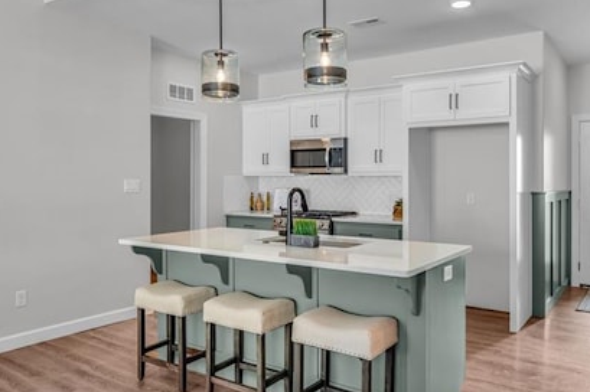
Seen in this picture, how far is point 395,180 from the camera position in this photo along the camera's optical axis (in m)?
5.71

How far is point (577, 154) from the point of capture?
6.09m

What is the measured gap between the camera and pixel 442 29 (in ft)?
15.4

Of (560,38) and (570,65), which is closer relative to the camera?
(560,38)

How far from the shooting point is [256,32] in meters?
4.96

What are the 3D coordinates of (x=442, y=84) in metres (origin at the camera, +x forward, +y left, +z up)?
(4.64, -1.35, 1.02)

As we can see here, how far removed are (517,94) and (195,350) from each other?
3.29m

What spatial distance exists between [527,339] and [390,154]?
2204 millimetres

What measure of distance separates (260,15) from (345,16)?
2.41 feet

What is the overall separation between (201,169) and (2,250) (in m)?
2.42

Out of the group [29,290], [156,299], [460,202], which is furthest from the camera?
[460,202]

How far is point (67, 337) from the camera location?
4436 mm

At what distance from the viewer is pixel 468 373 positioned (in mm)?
3451

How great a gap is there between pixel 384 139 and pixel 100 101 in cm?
279

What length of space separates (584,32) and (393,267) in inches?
149

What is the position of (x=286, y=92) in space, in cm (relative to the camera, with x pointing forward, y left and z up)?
(668, 11, 134)

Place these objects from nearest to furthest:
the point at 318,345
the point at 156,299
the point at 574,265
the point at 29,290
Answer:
the point at 318,345 < the point at 156,299 < the point at 29,290 < the point at 574,265

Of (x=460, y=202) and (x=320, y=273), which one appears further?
(x=460, y=202)

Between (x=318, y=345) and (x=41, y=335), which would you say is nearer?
(x=318, y=345)

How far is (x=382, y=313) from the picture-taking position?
8.98 ft

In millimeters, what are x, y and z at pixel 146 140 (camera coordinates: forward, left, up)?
(5105, 1442, 545)

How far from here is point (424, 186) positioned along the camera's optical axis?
5.20 m

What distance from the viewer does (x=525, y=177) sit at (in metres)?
4.57
